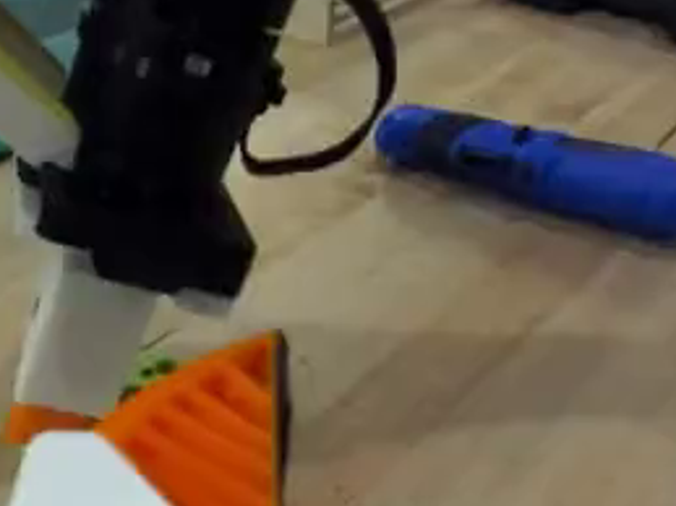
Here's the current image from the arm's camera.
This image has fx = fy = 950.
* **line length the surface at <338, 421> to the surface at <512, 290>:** 14.4 centimetres
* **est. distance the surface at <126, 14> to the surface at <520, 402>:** 25.6 centimetres
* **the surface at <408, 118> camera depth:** 60.6 centimetres
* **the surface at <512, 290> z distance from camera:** 51.4 centimetres
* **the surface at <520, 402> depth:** 43.7 centimetres
